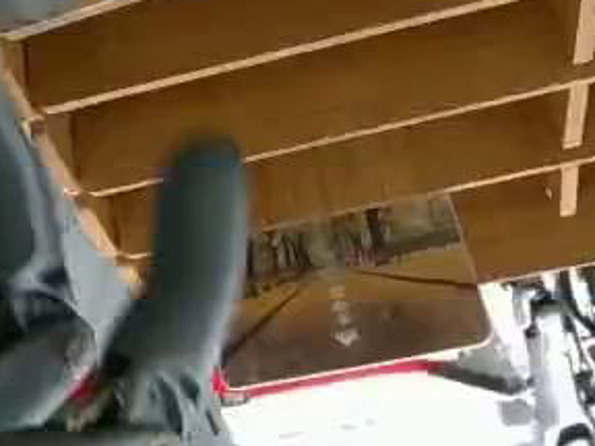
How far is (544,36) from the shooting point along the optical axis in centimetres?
19.6

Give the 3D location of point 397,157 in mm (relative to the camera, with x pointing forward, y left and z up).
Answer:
(225, -22, 15)

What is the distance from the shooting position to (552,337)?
204.7 cm

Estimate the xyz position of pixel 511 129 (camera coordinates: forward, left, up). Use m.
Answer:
(0.220, -0.047, 0.021)

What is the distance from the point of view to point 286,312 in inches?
9.12

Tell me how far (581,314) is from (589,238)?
1971 mm

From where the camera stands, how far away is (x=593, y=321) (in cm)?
213.5

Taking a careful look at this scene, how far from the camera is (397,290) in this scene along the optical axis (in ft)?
0.766

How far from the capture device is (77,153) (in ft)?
0.667

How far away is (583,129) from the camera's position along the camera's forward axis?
0.712ft

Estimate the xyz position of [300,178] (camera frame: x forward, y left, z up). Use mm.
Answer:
(228, 0, 11)

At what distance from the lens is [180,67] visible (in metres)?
0.182

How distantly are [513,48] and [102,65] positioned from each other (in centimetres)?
8.4

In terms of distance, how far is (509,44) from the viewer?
0.197m
